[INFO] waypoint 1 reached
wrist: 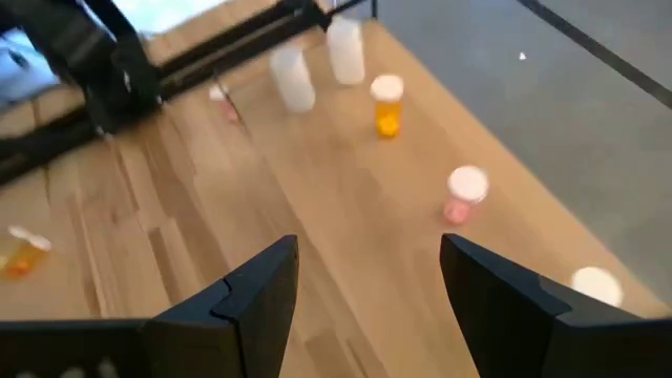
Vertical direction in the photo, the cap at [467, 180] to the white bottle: up.
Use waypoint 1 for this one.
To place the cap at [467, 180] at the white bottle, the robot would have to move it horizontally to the left in the image.
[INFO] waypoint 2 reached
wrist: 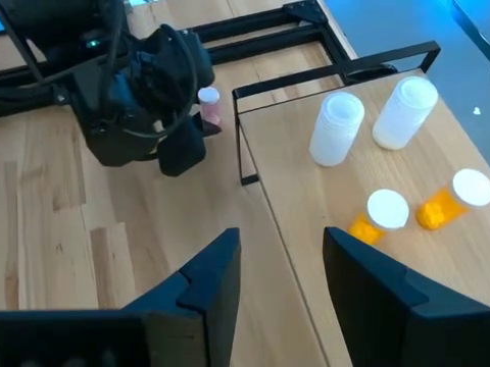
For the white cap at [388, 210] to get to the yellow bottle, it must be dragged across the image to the right.
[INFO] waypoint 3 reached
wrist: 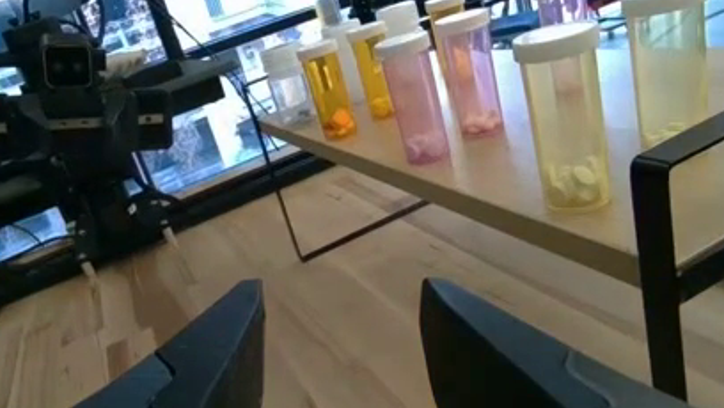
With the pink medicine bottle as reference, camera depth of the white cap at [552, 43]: closer.
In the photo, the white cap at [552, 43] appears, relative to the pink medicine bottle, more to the right.
